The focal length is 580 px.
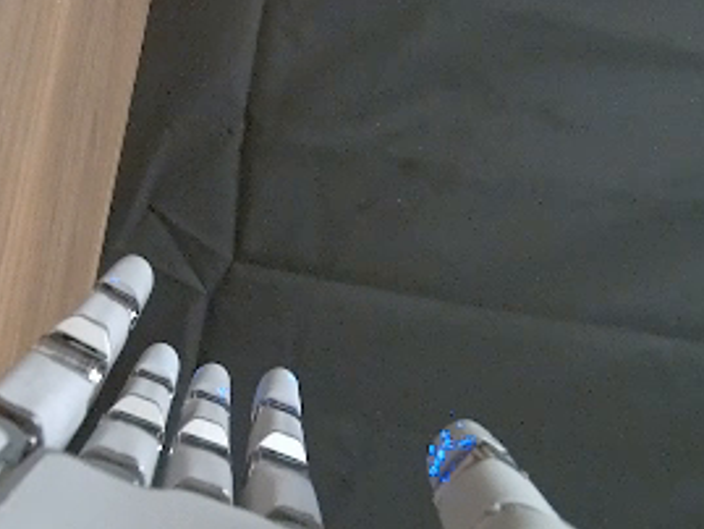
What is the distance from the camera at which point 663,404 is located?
1.843 ft

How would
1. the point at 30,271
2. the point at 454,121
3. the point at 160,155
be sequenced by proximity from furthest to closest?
the point at 454,121 > the point at 160,155 > the point at 30,271

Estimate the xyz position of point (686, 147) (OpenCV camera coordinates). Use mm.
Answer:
(258, -79, 541)

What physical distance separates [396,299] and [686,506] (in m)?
0.331

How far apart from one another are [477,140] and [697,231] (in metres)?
0.201

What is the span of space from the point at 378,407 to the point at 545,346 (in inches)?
5.88

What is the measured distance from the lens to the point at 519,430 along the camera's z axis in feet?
1.757

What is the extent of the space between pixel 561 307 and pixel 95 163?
389 mm

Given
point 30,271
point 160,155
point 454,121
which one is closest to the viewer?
point 30,271

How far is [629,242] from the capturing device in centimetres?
53.9

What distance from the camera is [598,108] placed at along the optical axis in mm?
522

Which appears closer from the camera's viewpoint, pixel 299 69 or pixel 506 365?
pixel 299 69

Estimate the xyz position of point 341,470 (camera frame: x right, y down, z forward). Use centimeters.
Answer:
(-1.0, 16.8, 50.3)

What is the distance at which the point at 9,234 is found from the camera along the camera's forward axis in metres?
0.244

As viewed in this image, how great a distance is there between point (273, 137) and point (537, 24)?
214 mm

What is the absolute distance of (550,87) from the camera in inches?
20.15

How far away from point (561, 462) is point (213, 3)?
0.458 metres

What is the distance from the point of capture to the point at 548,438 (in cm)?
54.2

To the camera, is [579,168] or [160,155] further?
[579,168]

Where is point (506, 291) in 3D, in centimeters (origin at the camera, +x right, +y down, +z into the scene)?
(12.3, 2.5, 52.1)

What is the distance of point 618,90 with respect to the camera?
52.4 cm

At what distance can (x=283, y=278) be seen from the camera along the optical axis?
1.568 feet
